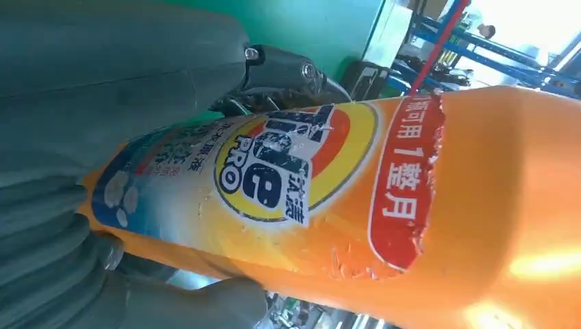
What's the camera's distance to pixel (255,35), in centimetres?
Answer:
37.9
